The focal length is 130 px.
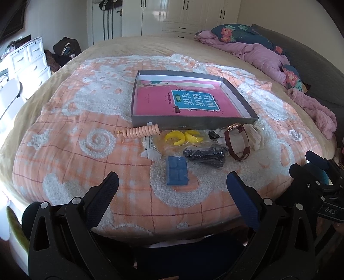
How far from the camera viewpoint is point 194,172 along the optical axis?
212 mm

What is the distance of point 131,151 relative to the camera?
22.0 cm

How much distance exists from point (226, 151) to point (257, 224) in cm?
16.7

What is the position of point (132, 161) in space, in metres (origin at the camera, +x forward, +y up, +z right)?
(0.208, -0.040, -0.065)

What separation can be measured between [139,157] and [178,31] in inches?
110.62

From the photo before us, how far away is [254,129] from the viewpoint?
246 mm

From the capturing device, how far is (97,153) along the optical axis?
20.6 centimetres

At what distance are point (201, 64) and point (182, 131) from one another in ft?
1.341

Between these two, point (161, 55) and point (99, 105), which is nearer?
point (99, 105)

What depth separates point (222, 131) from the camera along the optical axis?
265mm

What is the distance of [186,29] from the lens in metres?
2.000

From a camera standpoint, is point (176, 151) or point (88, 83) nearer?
point (176, 151)

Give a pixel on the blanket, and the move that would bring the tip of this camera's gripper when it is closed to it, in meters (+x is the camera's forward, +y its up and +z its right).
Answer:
(86, 120), offset (0.117, 0.071, -0.189)

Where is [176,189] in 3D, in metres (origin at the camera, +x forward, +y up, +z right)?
(0.193, -0.079, 0.008)

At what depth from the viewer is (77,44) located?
1.327 metres

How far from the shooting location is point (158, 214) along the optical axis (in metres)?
0.173

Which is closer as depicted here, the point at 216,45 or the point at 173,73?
the point at 173,73

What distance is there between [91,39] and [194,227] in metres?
3.798
